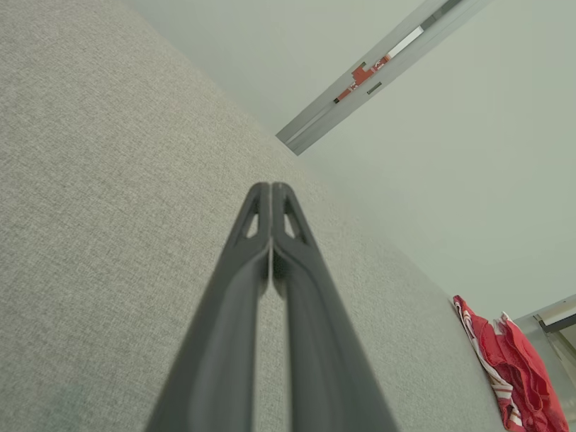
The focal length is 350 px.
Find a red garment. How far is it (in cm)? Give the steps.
Location: (506, 353)
Endpoints: (490, 377), (539, 356)
Span in pixels = √((539 - 490)² + (377 - 356)²) = 53 px
Physical span ≈ 8.0 cm
Depth = focal length × physical span / span in pixels = 350 × 8.0 / 53 = 52.8 cm
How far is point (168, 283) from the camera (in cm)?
22.0
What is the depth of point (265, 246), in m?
0.08
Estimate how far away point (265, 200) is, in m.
0.09
